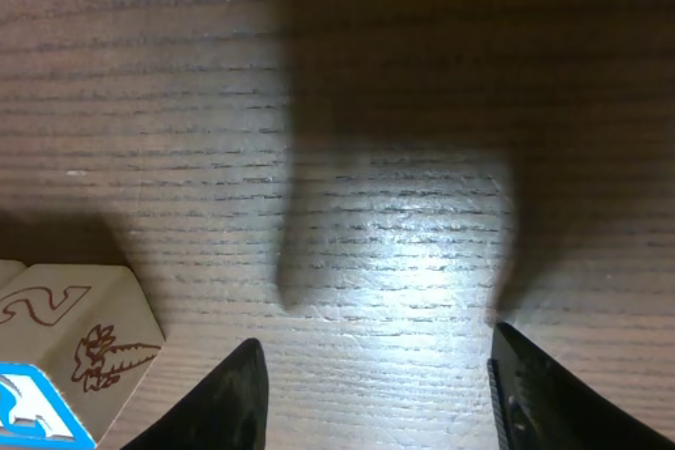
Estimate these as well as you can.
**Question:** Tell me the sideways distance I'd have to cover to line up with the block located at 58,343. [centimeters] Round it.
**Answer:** left by 6

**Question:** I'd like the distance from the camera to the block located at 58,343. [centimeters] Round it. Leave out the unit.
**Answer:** 9

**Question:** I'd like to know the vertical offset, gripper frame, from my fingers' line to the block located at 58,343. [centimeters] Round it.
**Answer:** up by 1

